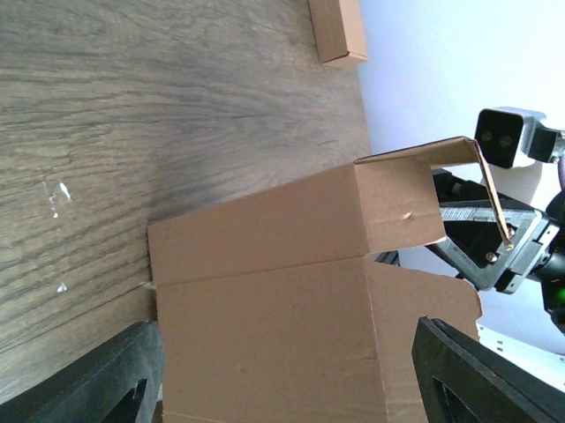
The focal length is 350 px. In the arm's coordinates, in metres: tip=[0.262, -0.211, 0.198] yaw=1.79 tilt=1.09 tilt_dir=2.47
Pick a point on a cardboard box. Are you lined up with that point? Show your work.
Cardboard box: at (287, 328)
Going straight down, the gripper lands at: (20, 305)
Error right in the image ≈ 0.083 m
Error up in the image ≈ -0.013 m
Image right, in the arm's axes = (cos(yaw), sin(yaw)) = (cos(1.79), sin(1.79)) = (-0.217, 0.976)
Image up, in the arm's axes = (-sin(yaw), cos(yaw)) = (-0.976, -0.217)
Move = error right * image right + error up * image up = 0.083 * (-0.217, 0.976) + (-0.013) * (-0.976, -0.217) = (-0.005, 0.084) m
Target = tip + move = (0.262, -0.211) + (-0.005, 0.084) = (0.257, -0.127) m
Distance to move = sqrt((-0.005)^2 + 0.084^2) = 0.084 m
Lined up (within 0.02 m)? 0.084 >= 0.02, so no
